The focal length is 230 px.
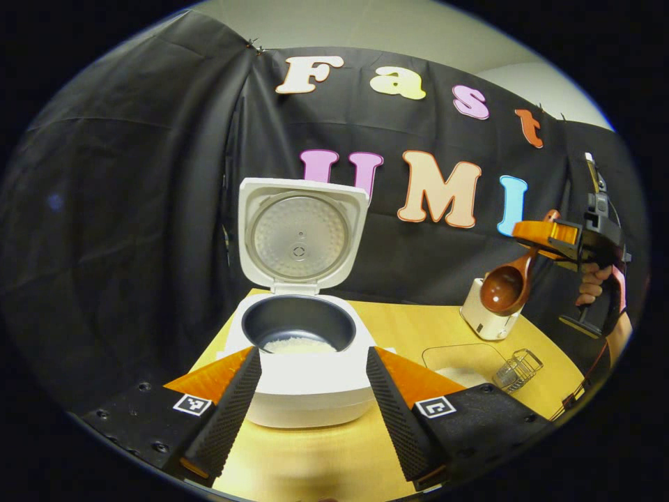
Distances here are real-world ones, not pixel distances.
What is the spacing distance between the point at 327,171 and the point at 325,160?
0.05 m

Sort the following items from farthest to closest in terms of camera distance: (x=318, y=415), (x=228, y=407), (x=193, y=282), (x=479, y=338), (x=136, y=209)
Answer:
(x=193, y=282) → (x=479, y=338) → (x=136, y=209) → (x=318, y=415) → (x=228, y=407)

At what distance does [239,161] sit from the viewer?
683 mm

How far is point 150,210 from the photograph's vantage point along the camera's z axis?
16.96 inches

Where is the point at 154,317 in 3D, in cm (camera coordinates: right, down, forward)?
(-52.0, 22.0, 46.3)

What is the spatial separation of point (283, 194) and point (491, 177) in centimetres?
79.3

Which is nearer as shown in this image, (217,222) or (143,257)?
(143,257)

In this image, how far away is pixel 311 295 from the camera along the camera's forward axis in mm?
426

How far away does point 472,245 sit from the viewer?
2.408 feet

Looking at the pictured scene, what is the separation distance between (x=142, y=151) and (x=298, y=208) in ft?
1.53

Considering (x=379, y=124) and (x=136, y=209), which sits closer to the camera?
(x=136, y=209)

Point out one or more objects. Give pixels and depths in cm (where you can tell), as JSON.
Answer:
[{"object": "dark pot", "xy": [298, 326], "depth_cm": 43.0}, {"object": "wire chopstick holder", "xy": [518, 368]}, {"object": "clear container", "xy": [464, 363]}, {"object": "wooden spoon", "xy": [506, 286]}, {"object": "white toaster", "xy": [482, 321], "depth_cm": 52.1}, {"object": "wooden table", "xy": [318, 453]}]

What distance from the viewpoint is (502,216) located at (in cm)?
68.9

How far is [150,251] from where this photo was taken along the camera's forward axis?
45.1cm

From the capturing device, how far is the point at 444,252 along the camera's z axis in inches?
29.65

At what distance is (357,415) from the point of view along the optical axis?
24.0 cm

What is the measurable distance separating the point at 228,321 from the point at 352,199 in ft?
1.48

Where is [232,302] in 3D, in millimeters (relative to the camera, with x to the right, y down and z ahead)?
(-409, 238, 807)
